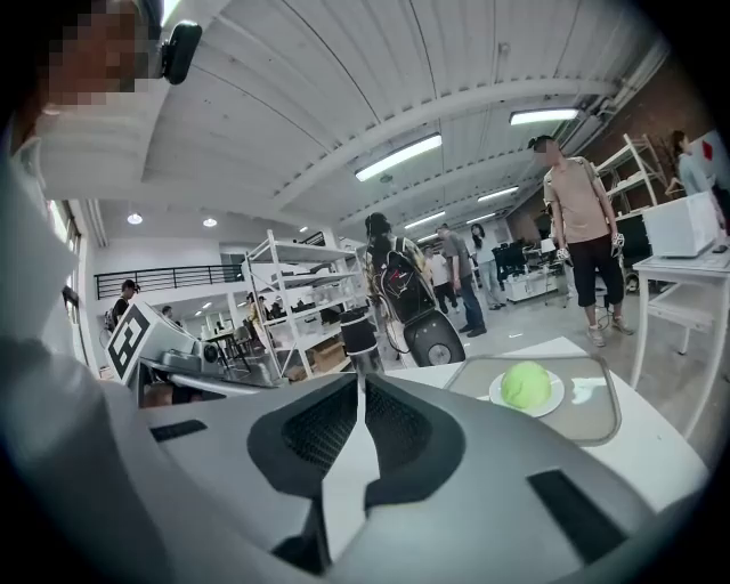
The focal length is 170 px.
The distance between the lens and the spot at pixel (324,215) is 3.73 metres.
In this image, the depth of the spot at pixel (229,177) is roughly 1.72 metres.
From where the picture was taken, the spot at pixel (358,282) is about 3.66 metres away.
The camera is separated from the spot at pixel (280,199) by 2.47 metres.
The spot at pixel (379,156) is at a depth of 2.29 metres.
The distance of the spot at pixel (358,282) from the spot at pixel (229,177) is about 2.91 metres.
The camera sees the spot at pixel (342,177) at a depth of 2.60 metres.
